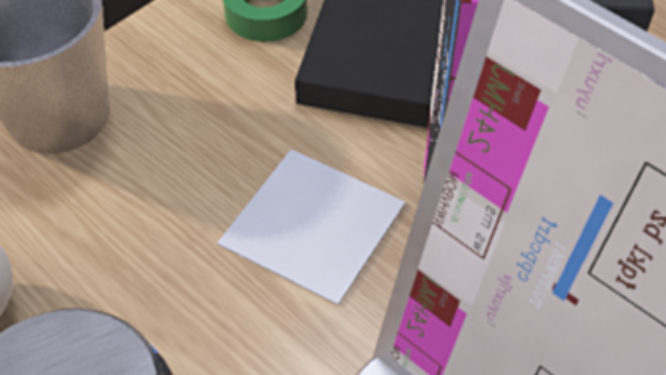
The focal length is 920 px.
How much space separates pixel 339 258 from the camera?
490mm

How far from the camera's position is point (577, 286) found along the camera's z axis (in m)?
0.335

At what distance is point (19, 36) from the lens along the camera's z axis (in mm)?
539

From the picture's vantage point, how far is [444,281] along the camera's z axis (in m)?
0.384
